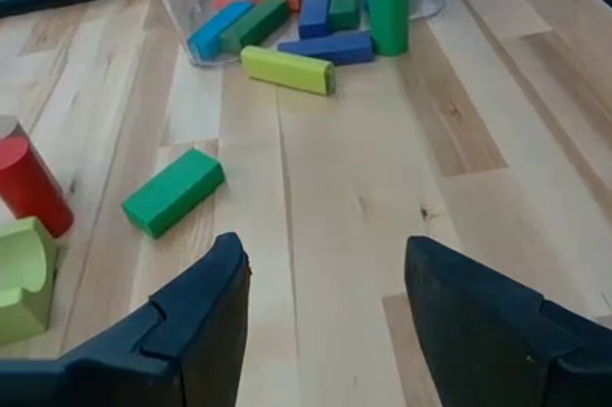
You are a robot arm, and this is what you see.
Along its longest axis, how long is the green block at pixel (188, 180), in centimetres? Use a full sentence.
The length of the green block at pixel (188, 180) is about 6 cm.
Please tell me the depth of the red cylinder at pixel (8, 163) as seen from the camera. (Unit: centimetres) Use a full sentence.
Looking through the camera, the red cylinder at pixel (8, 163) is about 28 cm away.
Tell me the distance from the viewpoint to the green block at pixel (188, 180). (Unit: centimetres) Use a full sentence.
Seen from the camera, the green block at pixel (188, 180) lies at a depth of 31 cm.
